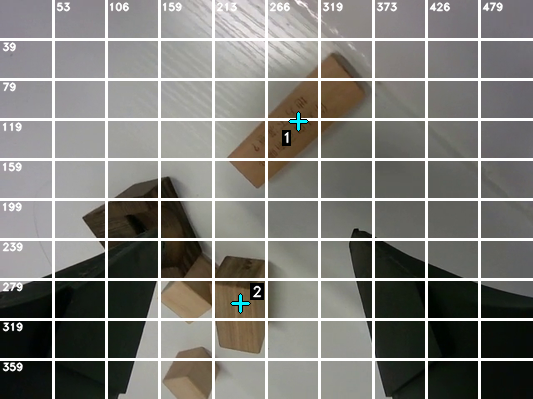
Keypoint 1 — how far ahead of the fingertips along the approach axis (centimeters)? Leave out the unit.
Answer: 5.0
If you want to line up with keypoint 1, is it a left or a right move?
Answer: right
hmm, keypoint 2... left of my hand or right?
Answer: left
